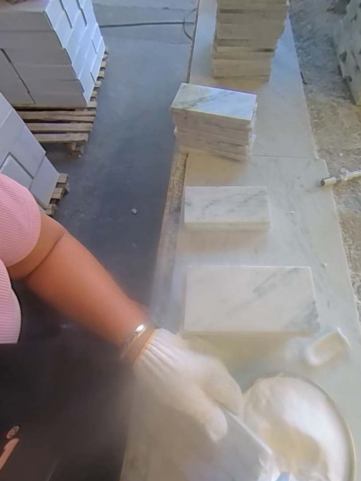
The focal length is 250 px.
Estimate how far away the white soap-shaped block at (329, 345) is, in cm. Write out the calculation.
Edges: (305, 360), (345, 336)
Physical span ≈ 6.7 cm
Apparent span = √((345 - 305)² + (360 - 336)²) = 47 px
Distance from the camera = focal length · physical span / apparent span = 250 · 6.7 / 47 = 35.6 cm
